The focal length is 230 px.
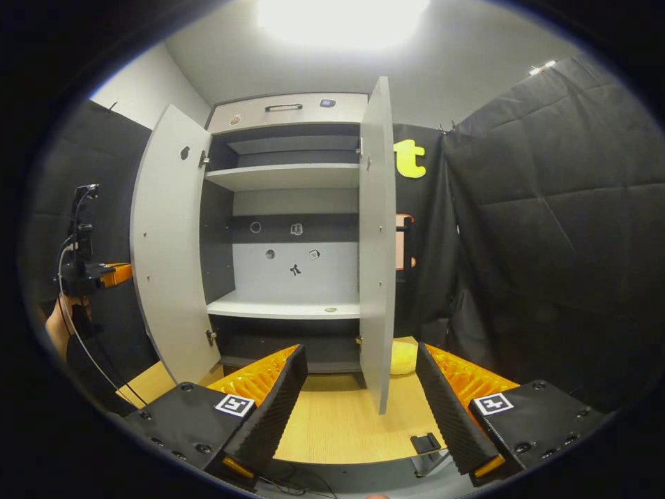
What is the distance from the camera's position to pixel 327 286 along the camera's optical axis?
85.8 cm

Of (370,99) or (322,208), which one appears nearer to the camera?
(370,99)

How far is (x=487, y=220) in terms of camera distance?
74.3cm

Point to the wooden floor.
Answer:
(332,430)

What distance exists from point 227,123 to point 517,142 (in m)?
0.966

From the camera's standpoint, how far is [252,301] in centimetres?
66.0

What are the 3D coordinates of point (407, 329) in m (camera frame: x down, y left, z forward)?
(0.458, -0.368, 1.025)

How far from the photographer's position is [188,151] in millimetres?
464

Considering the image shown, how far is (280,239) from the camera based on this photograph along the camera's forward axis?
84.6cm

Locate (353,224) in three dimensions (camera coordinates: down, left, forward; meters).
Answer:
(-0.109, -0.079, 0.849)

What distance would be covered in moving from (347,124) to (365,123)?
0.098 m

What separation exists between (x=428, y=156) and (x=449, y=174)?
0.558 ft

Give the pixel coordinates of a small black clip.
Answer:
[428, 442]

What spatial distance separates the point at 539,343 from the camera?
1.446 feet

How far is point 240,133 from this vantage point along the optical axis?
0.561 meters

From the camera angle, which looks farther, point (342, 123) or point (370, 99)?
point (342, 123)

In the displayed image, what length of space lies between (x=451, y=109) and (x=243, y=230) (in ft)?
4.882

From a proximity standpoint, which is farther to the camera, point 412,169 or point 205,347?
point 412,169

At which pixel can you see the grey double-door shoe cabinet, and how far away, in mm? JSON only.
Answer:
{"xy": [290, 108], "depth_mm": 527}

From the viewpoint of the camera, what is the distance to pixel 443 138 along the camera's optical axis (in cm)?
104.0
